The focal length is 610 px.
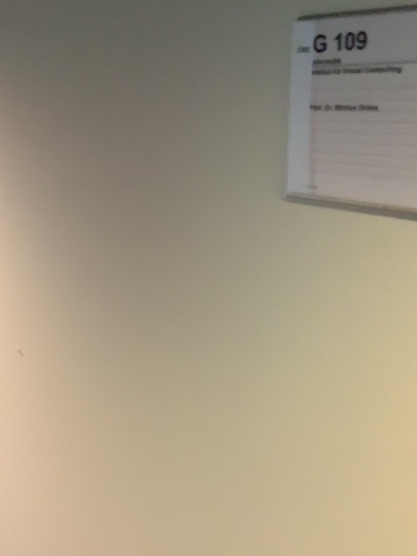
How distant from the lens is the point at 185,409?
1021 mm

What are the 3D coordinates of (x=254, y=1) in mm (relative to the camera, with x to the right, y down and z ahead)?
(58, -352, 753)

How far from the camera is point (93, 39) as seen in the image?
1.00 m

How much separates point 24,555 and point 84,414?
0.60 metres

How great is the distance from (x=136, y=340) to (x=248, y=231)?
1.14 ft

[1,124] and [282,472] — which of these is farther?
[1,124]

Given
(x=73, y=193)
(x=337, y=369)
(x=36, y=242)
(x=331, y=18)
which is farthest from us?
(x=36, y=242)

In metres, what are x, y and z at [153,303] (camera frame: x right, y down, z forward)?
(-0.09, 0.04, 1.03)

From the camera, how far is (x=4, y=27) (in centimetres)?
119

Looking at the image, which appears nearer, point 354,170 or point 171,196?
point 354,170

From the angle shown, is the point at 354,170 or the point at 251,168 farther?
the point at 251,168

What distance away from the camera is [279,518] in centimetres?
91

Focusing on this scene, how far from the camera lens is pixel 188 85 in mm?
868

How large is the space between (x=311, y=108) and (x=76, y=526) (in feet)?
3.58

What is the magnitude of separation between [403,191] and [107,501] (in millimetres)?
918

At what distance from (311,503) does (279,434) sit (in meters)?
0.10

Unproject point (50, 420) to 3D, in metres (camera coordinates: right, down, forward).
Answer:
(-0.35, 0.32, 1.38)

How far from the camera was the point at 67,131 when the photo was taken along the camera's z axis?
111 cm

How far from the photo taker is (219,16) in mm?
797

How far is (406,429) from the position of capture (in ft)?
2.38

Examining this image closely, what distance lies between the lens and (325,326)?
2.56 ft

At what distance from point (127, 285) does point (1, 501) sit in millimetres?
916

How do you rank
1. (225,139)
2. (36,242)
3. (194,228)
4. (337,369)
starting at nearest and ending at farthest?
(337,369), (225,139), (194,228), (36,242)
